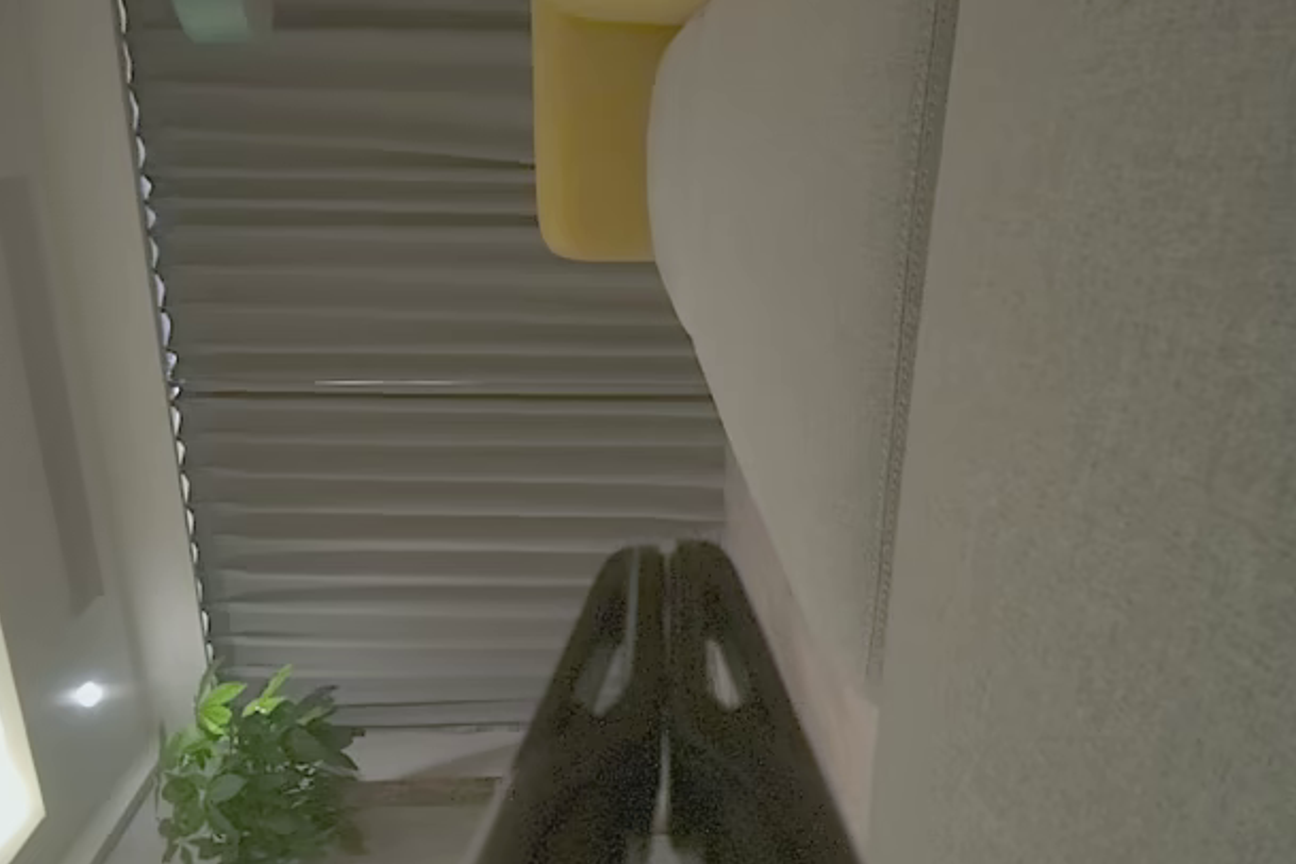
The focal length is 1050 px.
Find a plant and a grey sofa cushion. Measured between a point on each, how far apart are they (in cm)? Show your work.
Plant: pixel (254, 777), depth ≈ 333.3 cm
Grey sofa cushion: pixel (831, 294), depth ≈ 64.3 cm
Gap in the image plane ≈ 172.5 cm
Depth gap = 333.3 − 64.3 = 269.0 cm
Distance = √(gap in the image plane² + depth gap²) = √(172.5² + 269.0²) = 319.6 cm
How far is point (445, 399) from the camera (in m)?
3.86
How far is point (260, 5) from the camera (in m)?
2.96
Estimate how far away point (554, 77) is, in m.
2.66
